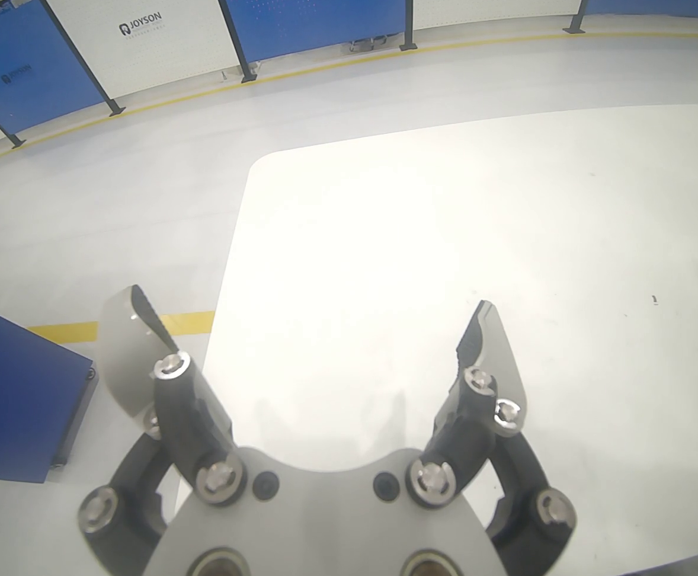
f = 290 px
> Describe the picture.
An open two-fingered robot gripper is over a bare white table, with a pale floor and blue and white partition panels behind it.
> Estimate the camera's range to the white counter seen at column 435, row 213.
About 0.39 m.
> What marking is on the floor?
Yellow lines
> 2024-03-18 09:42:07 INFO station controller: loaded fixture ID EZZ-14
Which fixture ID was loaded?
The loaded fixture ID was EZZ-14.
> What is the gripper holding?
Nothing, it's empty
